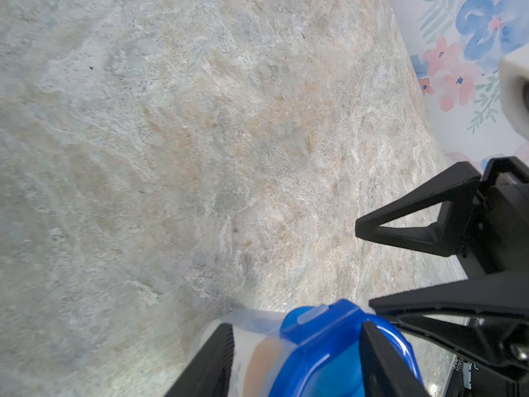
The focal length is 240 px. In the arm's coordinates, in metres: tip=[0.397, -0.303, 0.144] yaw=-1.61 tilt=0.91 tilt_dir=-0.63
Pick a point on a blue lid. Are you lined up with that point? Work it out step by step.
Blue lid: pixel (319, 376)
Spot straight below the gripper: (297, 331)
Error right in the picture ~ 0.007 m
Error up in the picture ~ -0.014 m
Picture right, in the arm's axes = (cos(yaw), sin(yaw)) = (cos(-1.61), sin(-1.61)) = (-0.039, -0.999)
Picture up, in the arm's axes = (-sin(yaw), cos(yaw)) = (0.999, -0.039)
Move = error right * picture right + error up * picture up = 0.007 * (-0.039, -0.999) + (-0.014) * (0.999, -0.039) = (-0.014, -0.006) m
Target = tip + move = (0.397, -0.303) + (-0.014, -0.006) = (0.383, -0.309) m
Distance to move = sqrt((-0.014)**2 + (-0.006)**2) = 0.015 m
Lined up (within 0.02 m)? 0.015 < 0.02, so yes
